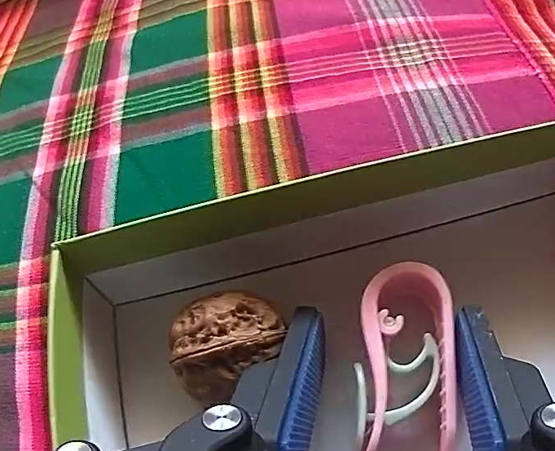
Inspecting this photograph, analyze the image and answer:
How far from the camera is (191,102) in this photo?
18.5 cm

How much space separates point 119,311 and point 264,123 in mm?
80

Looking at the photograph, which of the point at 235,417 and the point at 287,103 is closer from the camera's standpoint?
the point at 235,417

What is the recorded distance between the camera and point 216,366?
0.11 metres

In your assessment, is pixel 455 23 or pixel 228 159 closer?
pixel 228 159

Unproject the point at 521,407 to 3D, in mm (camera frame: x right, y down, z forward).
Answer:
(40, 32, 75)

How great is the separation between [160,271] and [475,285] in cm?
8.5

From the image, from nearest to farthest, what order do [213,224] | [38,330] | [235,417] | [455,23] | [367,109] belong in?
[235,417] → [213,224] → [38,330] → [367,109] → [455,23]

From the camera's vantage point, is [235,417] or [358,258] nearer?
[235,417]

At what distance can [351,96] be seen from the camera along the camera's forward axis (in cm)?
17.4

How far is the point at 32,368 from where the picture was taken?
0.460 ft

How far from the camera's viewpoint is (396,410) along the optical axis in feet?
0.34

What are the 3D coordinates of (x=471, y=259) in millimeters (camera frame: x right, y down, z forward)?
(54, 10, 133)

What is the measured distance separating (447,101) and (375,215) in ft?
0.21

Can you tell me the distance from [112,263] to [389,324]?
7.1 centimetres

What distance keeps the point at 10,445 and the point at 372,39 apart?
7.75 inches

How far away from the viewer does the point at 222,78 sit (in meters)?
0.19

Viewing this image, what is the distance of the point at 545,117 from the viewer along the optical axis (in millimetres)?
158

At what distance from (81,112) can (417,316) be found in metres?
0.15

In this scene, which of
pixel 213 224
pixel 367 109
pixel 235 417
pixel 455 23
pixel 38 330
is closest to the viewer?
pixel 235 417

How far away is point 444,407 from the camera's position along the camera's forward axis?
104 mm

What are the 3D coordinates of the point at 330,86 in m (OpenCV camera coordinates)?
(0.019, -0.051, 0.179)

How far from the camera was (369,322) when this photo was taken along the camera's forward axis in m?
0.11
